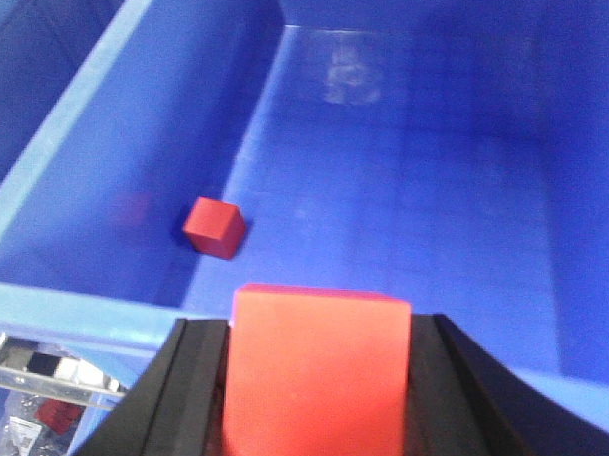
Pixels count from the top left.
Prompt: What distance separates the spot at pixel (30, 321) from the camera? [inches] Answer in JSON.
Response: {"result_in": 8.8}

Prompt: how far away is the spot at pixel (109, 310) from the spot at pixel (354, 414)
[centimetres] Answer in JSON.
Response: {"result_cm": 16.2}

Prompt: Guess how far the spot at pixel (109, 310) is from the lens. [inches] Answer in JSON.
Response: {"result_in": 8.8}

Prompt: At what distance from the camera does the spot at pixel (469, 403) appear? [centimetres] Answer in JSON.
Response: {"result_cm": 8.0}

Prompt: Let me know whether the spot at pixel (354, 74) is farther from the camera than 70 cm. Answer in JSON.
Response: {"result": false}

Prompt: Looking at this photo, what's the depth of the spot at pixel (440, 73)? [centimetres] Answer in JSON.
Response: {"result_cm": 53.6}

